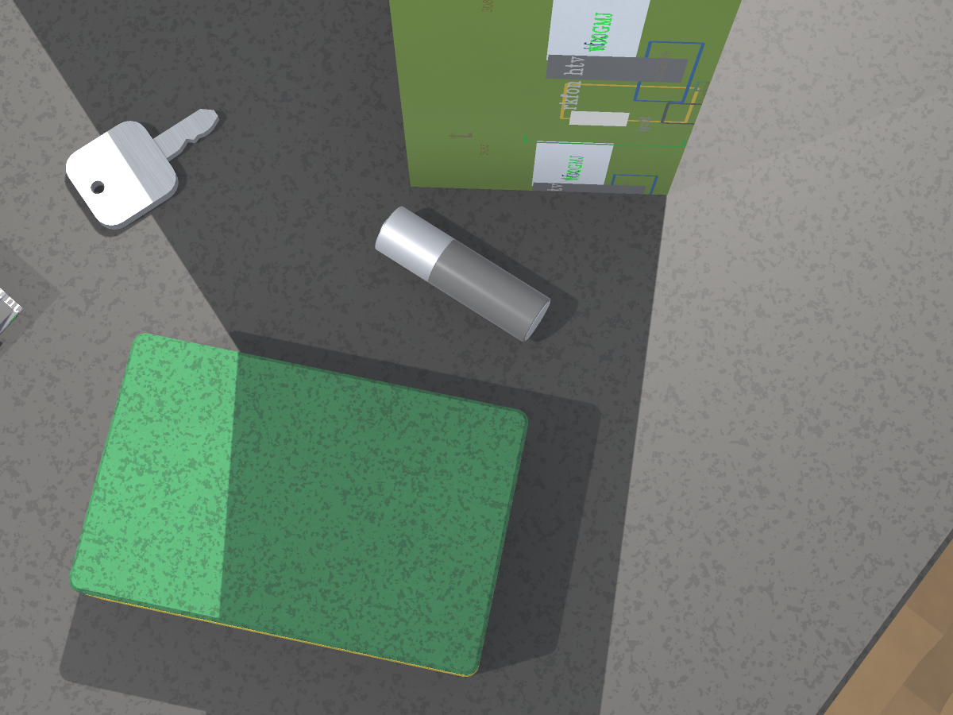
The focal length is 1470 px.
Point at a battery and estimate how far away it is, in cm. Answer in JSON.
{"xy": [462, 273], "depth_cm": 40.3}
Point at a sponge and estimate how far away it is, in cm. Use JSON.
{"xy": [302, 504], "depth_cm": 37.4}
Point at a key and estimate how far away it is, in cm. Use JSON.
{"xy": [133, 168], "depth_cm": 42.1}
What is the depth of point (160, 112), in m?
0.429
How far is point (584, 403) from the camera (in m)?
0.409
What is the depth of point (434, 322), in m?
0.415
